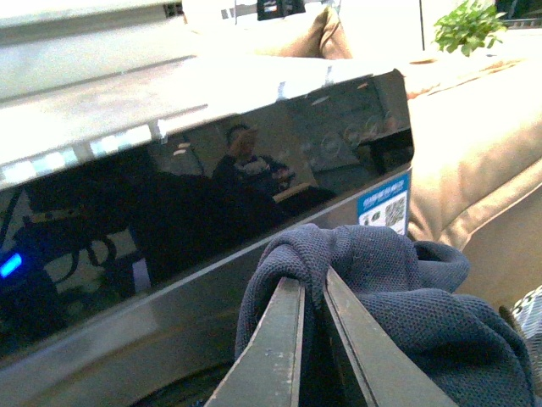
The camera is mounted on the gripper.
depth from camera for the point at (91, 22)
58.4 cm
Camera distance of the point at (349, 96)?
27.2 cm
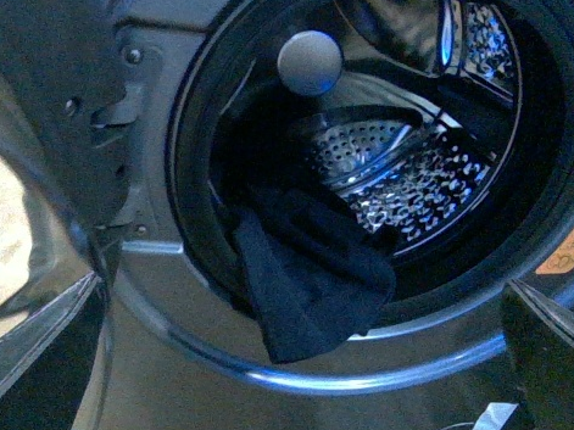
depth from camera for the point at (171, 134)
36.5 cm
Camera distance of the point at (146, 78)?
33.9 cm
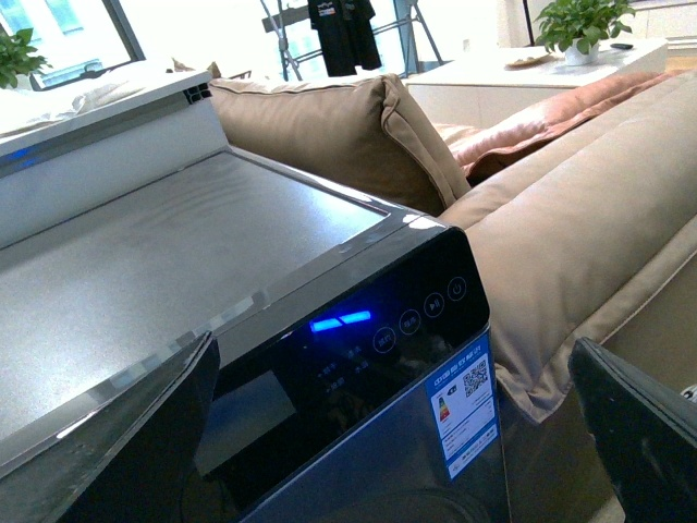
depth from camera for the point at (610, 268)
50.4 cm
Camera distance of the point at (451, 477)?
40.0 cm
